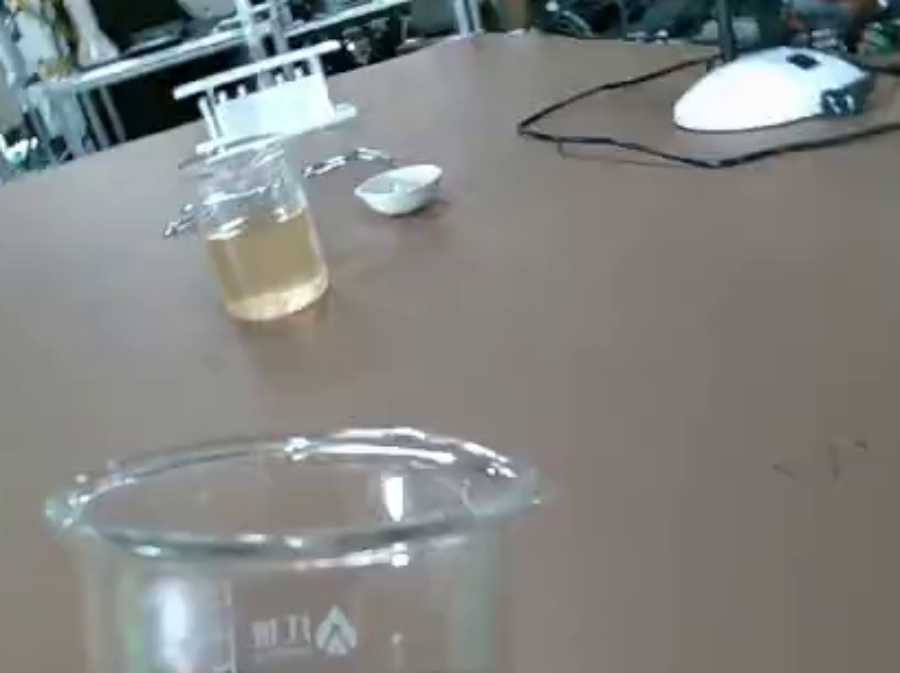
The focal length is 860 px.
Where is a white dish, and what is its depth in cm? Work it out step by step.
Position in the image: (401, 188)
Endpoints: (360, 199), (438, 183)
Apparent size = sqrt((438 - 360)**2 + (199 - 183)**2) = 80 px
Real size ~ 6.0 cm
Depth = focal length * real size / apparent size = 860 * 6.0 / 80 = 64.5 cm
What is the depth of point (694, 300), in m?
0.410
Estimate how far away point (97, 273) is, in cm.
76.4
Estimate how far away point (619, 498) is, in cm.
29.2
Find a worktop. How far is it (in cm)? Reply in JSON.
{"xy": [744, 403], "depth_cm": 32.2}
